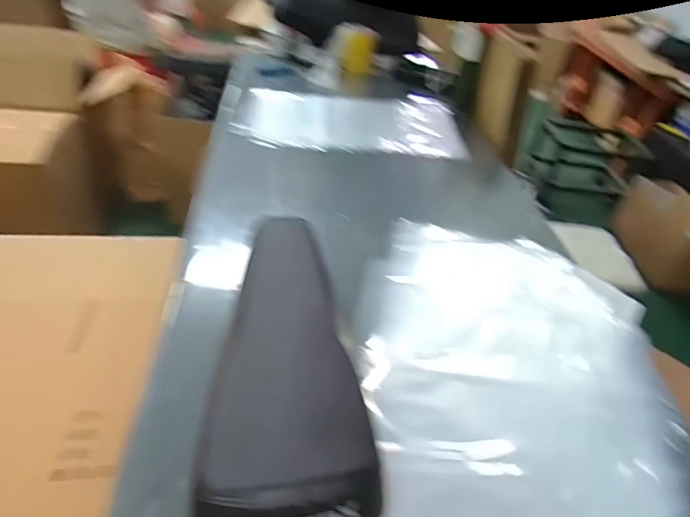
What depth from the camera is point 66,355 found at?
917 millimetres

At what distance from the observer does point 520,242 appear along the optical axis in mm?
923

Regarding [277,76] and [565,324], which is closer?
[565,324]

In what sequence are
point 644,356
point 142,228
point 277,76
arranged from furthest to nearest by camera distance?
point 142,228
point 277,76
point 644,356

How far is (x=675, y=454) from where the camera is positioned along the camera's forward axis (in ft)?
1.88

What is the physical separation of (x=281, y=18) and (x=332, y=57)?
286 mm

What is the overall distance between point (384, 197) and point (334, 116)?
1.192 ft

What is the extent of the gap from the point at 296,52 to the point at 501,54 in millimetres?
743

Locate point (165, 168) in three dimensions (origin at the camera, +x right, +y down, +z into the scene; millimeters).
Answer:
(-751, -384, 1933)

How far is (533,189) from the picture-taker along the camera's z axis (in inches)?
100.39

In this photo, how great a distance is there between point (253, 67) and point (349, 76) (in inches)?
14.93

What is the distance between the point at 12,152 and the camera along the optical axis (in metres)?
1.61

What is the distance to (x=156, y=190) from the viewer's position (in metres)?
1.95

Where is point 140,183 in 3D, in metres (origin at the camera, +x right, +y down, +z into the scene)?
(-0.850, -0.317, 1.934)

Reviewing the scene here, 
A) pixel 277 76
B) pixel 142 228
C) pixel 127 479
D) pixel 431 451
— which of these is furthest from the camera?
pixel 142 228

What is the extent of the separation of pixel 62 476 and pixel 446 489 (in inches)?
24.27

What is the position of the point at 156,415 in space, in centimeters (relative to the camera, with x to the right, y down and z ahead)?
(-22.7, 19.2, 55.7)

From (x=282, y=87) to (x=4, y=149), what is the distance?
960 millimetres

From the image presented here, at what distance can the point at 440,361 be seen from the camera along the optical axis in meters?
0.70

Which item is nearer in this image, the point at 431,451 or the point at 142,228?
the point at 431,451

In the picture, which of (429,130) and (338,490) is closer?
(338,490)

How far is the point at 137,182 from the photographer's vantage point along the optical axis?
1.94 m

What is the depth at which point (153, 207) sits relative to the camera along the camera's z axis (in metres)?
1.95
